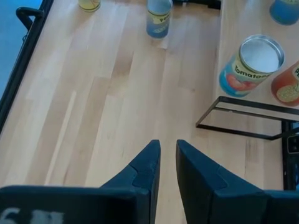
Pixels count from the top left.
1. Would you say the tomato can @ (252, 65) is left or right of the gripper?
Right
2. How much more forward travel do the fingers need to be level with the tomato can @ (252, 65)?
Approximately 216 millimeters
